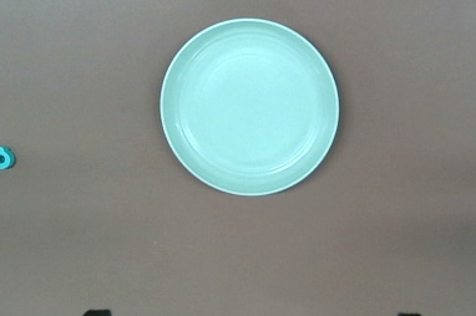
How broad is the green plate?
a. 200 millimeters b. 301 millimeters
a
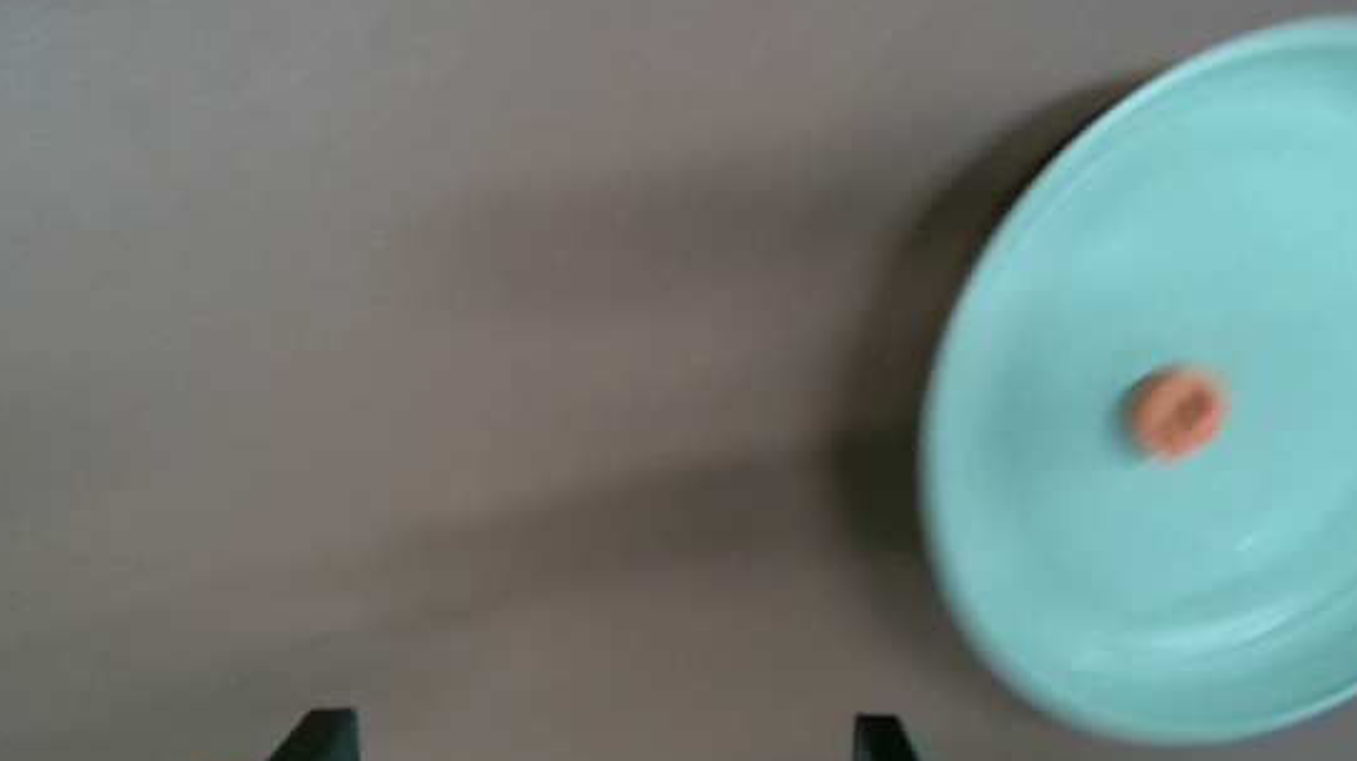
How broad is the orange letter?
a. 29 millimeters b. 61 millimeters c. 126 millimeters
a
